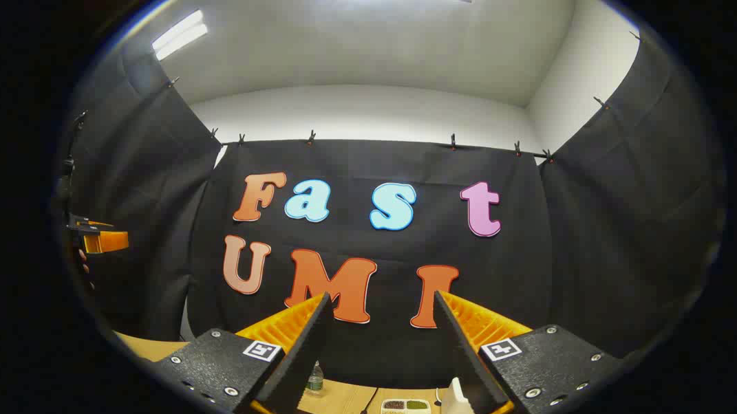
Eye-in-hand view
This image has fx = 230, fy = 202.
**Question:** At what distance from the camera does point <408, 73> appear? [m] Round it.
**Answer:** 1.89

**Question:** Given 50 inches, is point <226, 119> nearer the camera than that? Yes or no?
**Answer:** no

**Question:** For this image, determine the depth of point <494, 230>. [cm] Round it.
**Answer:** 82

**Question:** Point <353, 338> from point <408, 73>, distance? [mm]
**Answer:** 2518

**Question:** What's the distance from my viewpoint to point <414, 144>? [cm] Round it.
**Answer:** 109

